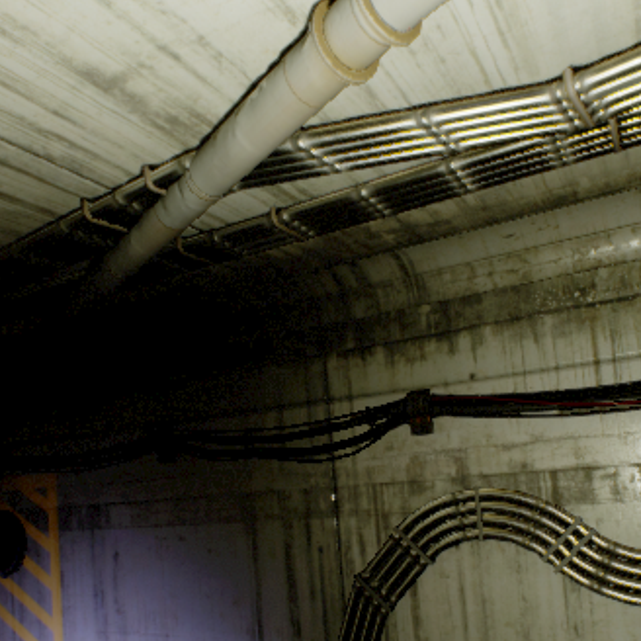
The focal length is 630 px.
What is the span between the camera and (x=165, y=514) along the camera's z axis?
6.78 metres

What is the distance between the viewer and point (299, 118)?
2983 mm

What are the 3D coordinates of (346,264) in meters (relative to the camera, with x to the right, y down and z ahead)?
(0.25, -0.45, 5.74)

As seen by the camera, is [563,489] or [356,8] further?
[563,489]

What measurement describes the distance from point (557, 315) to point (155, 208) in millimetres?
3190

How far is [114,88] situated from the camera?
3190mm

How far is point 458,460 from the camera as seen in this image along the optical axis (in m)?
5.26

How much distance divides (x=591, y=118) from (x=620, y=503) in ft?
9.37

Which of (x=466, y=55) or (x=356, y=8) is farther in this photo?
(x=466, y=55)

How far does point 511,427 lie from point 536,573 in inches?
48.0

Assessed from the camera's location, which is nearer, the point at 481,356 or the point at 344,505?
the point at 481,356

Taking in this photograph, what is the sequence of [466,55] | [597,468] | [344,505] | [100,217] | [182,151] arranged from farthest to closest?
[344,505]
[597,468]
[100,217]
[182,151]
[466,55]

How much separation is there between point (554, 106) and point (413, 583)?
3.90 m

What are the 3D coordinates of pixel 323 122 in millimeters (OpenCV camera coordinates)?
(30, -1017, 3554)

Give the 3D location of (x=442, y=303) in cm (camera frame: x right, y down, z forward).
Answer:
(110, -11, 561)

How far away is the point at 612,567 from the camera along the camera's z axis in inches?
174

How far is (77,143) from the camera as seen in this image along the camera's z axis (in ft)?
11.9

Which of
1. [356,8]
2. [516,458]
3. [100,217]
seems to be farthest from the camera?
[516,458]

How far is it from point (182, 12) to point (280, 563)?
4.83m

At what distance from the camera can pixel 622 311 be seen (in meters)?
4.85

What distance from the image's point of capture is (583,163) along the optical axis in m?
4.18

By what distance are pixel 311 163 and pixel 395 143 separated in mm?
484

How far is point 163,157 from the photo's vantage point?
3802mm
